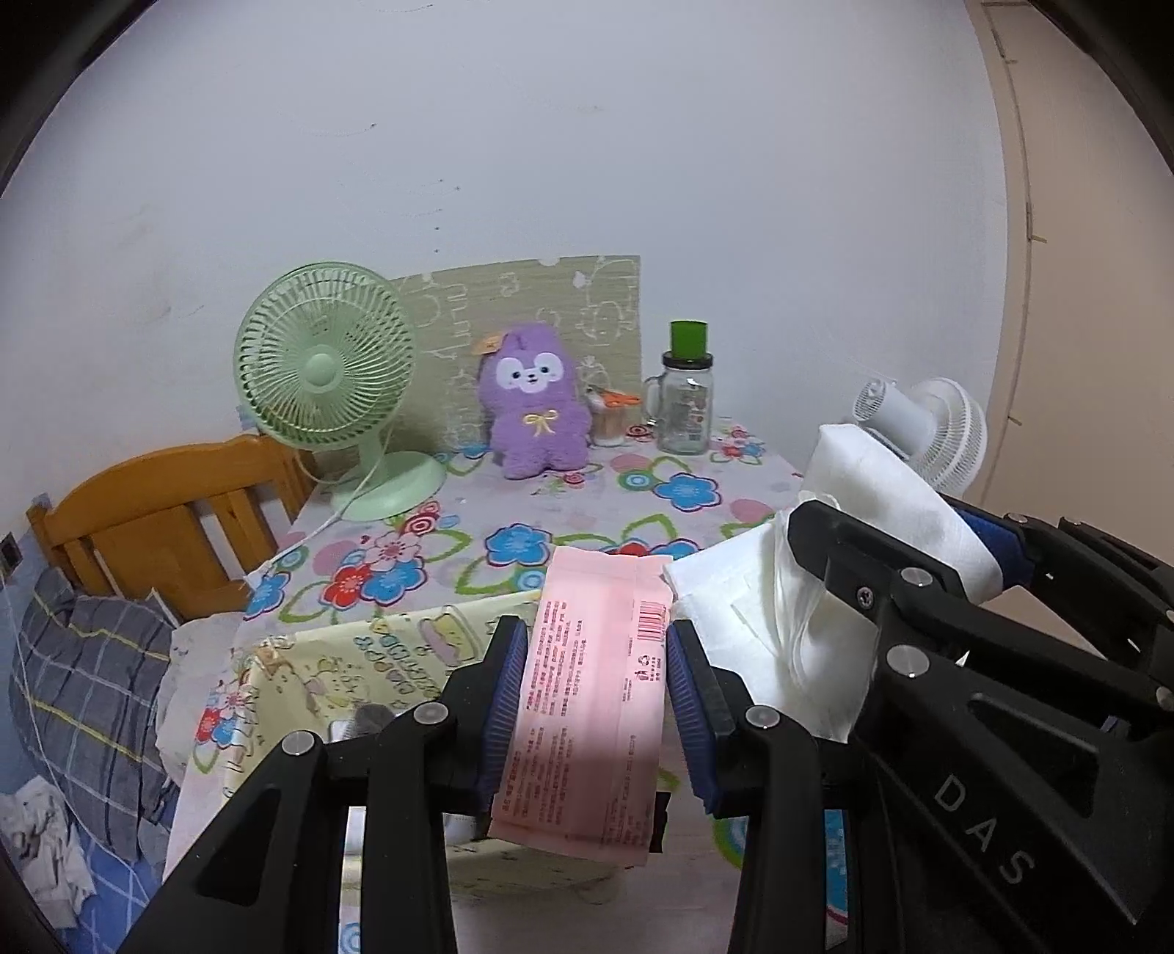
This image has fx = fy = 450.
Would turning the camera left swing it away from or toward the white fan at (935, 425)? away from
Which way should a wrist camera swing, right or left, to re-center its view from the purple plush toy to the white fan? right
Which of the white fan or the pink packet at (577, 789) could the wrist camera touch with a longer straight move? the white fan
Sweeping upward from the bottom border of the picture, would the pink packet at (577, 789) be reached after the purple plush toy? no
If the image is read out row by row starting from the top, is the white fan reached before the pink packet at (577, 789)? yes
